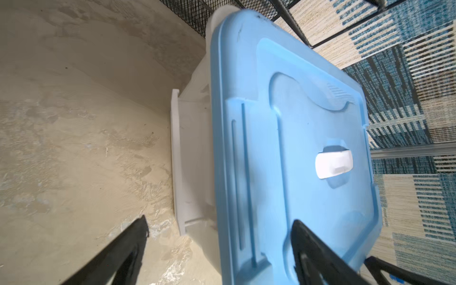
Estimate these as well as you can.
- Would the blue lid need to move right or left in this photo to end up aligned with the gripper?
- left
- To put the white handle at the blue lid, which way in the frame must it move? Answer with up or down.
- up
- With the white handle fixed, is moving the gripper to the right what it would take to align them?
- yes
